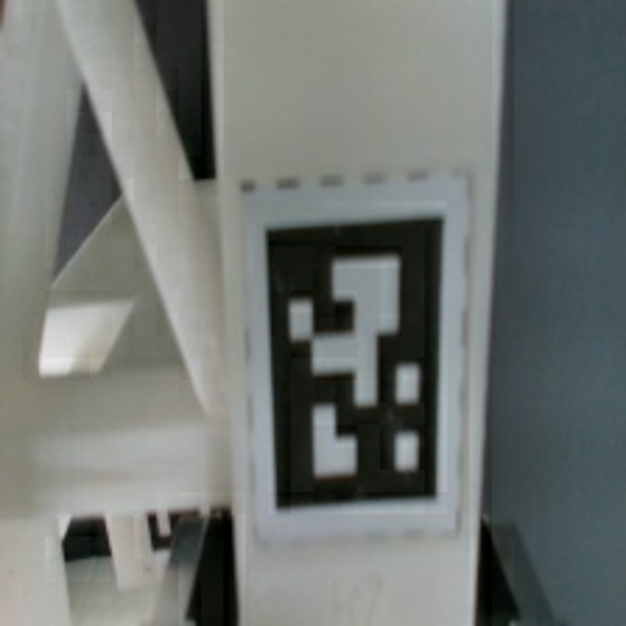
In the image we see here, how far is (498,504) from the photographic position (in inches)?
8.98

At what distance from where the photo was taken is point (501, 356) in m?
0.209

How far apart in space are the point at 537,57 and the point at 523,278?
5.4cm

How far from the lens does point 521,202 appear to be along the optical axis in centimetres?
19.1

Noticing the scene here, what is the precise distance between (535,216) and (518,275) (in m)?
0.016

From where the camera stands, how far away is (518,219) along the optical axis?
0.633 ft

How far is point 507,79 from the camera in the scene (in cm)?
18.0

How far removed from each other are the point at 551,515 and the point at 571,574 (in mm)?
27

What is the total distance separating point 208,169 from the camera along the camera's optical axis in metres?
0.188

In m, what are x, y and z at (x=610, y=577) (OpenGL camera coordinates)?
(0.159, -0.082, -0.240)

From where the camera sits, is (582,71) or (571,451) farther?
(571,451)

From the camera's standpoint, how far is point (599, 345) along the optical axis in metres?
0.206

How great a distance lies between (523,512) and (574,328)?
6.1 centimetres

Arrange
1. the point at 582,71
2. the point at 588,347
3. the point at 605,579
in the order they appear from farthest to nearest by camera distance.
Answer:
the point at 605,579 > the point at 588,347 > the point at 582,71

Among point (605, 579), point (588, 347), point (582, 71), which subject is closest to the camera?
point (582, 71)

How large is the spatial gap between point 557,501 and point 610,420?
0.034 m

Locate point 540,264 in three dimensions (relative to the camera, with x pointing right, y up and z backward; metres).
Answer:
(0.100, 0.011, -0.198)

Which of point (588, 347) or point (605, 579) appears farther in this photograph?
point (605, 579)

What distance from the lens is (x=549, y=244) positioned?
195 mm

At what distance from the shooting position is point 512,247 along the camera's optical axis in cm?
19.6

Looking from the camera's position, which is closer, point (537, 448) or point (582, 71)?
point (582, 71)

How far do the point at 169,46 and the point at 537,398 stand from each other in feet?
0.622

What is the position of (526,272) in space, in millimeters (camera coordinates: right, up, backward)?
(94, 9, -199)
